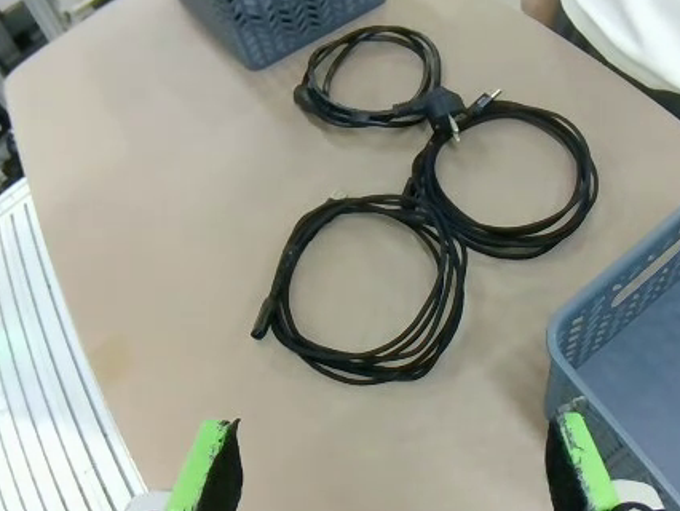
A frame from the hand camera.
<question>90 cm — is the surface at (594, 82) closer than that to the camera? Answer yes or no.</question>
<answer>yes</answer>
